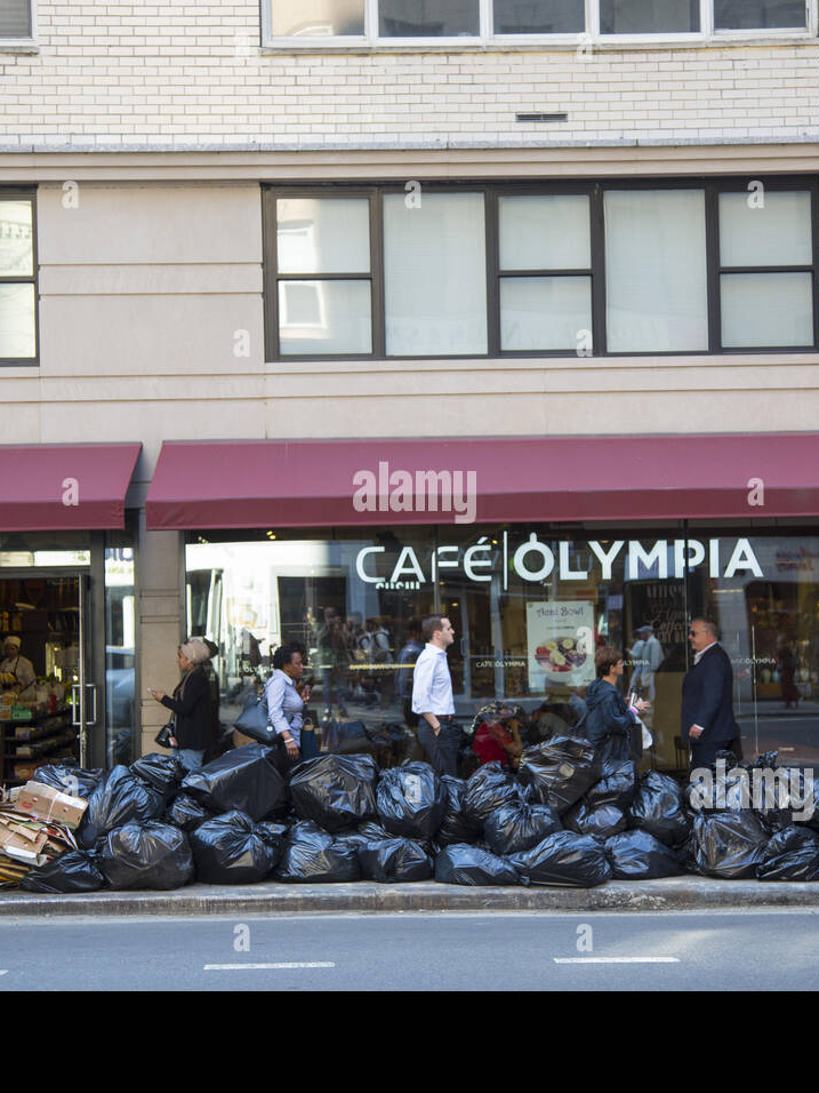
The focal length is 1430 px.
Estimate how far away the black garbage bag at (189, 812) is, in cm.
1055.5
